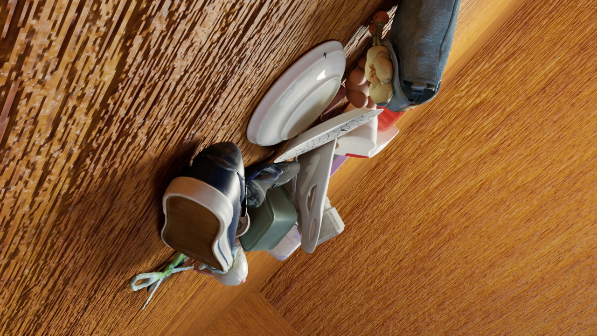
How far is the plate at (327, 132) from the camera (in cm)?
67.7
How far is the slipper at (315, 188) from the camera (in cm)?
84.1
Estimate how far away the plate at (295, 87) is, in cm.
59.0
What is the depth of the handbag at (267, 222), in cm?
83.3
